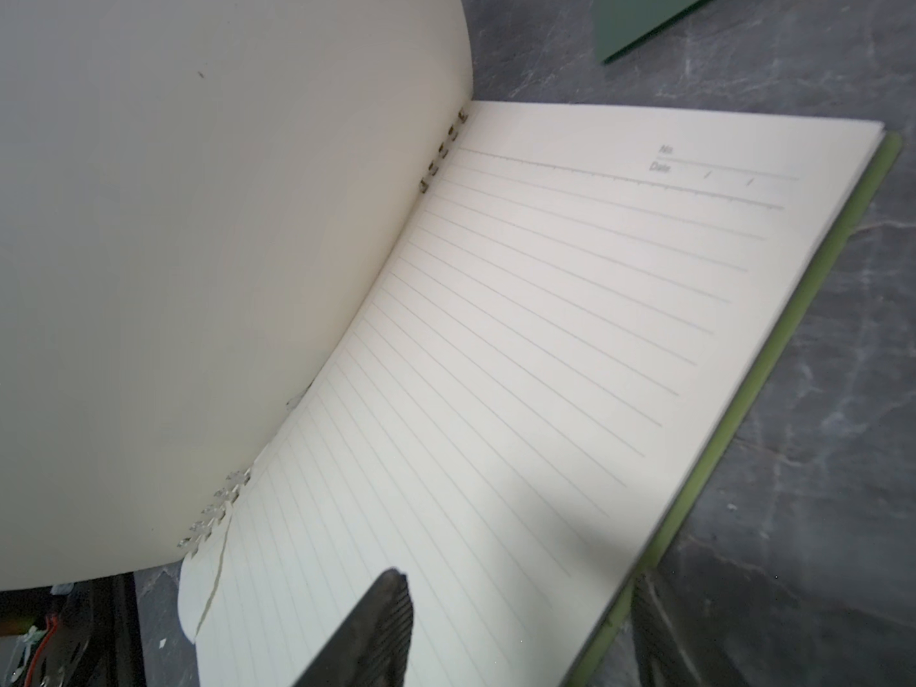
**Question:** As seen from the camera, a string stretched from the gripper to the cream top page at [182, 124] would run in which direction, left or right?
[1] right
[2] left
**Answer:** 2

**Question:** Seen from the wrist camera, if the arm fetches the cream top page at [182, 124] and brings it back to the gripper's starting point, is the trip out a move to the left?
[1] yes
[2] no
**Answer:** 1

